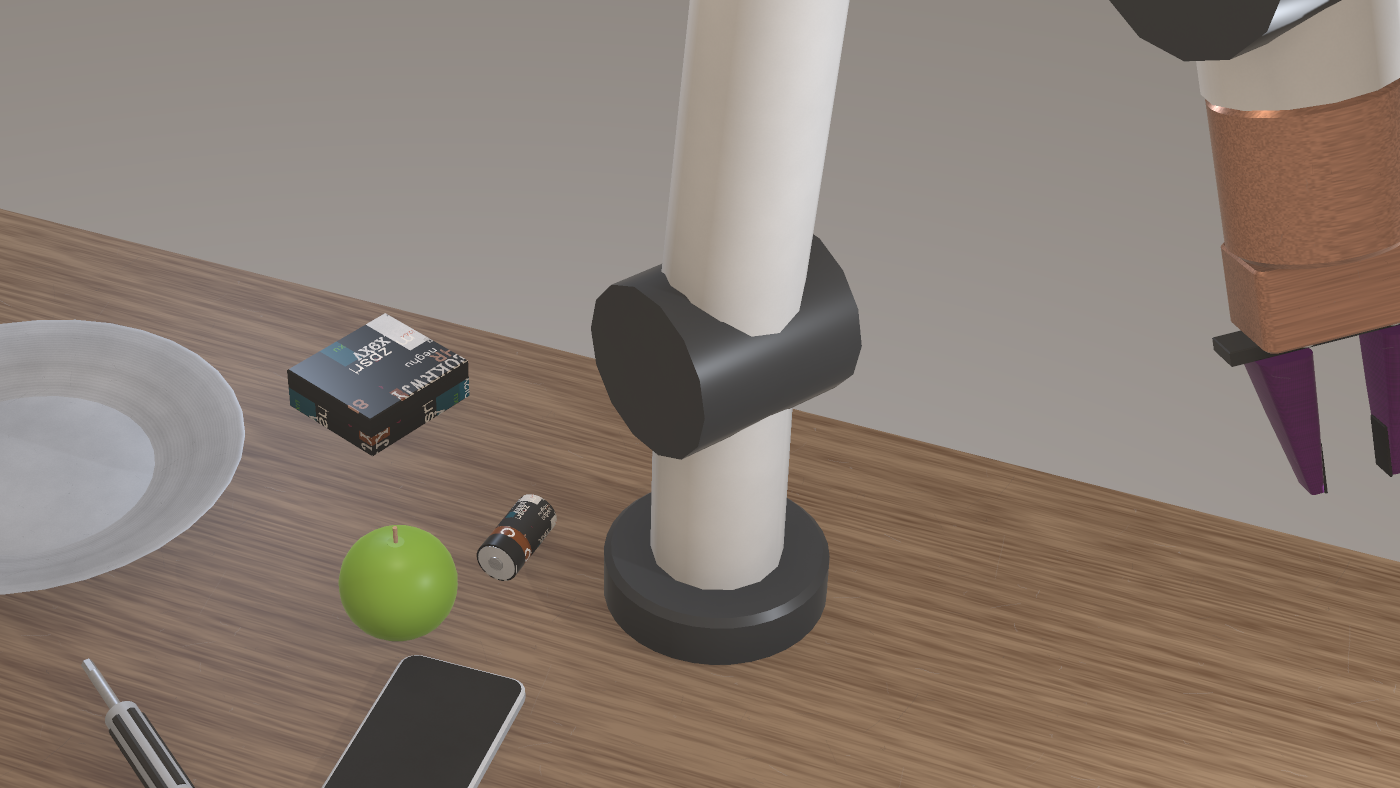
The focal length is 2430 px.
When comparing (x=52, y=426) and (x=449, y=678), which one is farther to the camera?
(x=52, y=426)

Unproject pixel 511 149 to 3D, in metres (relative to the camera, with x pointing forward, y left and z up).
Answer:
(3.362, 0.260, 0.338)

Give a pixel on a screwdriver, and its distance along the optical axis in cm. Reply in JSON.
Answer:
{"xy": [138, 738], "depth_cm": 125.7}

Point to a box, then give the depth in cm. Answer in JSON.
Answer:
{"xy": [378, 383], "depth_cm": 148.6}

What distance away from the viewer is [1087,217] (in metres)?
3.27

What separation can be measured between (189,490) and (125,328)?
16.1 centimetres

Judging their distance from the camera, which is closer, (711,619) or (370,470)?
(711,619)

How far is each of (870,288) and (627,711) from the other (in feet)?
6.08

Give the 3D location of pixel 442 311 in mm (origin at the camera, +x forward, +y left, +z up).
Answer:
(3053, 323, 103)

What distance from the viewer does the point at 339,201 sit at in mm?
3246

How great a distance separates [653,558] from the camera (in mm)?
1355

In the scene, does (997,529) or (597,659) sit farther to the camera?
(997,529)

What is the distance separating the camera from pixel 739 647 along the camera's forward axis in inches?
52.27

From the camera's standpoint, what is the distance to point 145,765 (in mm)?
1243

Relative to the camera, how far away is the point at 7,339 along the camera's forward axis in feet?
5.01

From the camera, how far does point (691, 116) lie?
1160 millimetres

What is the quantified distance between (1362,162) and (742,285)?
1.328ft

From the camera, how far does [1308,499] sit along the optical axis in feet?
9.20

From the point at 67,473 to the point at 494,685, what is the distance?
31.9cm
